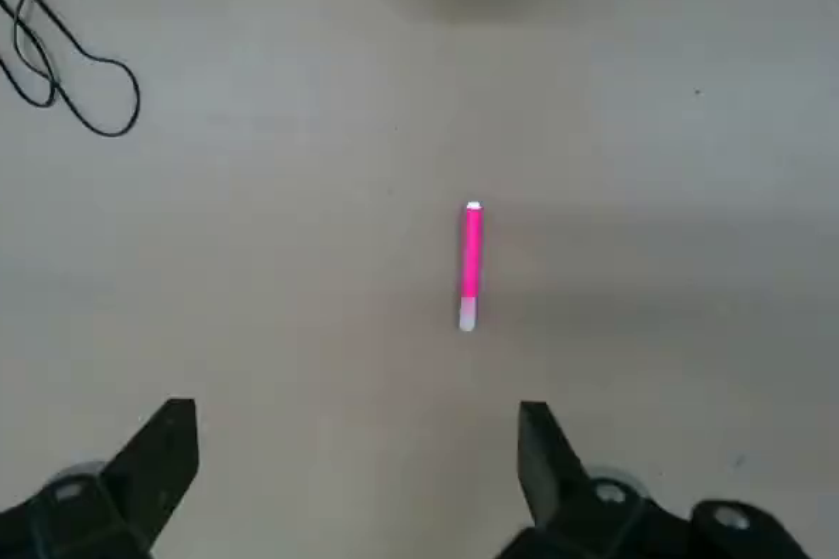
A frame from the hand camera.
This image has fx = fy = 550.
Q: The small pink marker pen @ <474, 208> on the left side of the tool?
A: nope
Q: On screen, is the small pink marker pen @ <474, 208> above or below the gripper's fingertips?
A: above
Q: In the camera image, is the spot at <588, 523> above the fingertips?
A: nope
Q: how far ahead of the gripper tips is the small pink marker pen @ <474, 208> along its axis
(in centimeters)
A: about 39.8 cm
